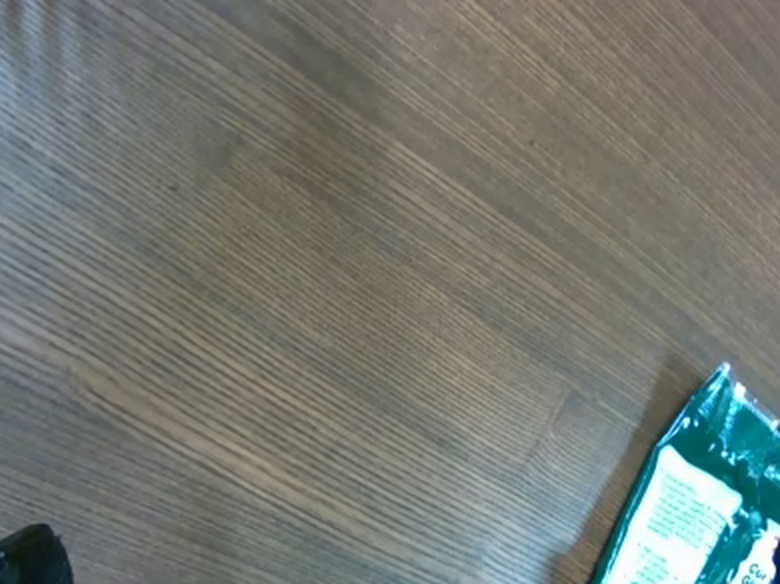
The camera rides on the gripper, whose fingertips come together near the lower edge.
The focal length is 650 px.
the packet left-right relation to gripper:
Right.
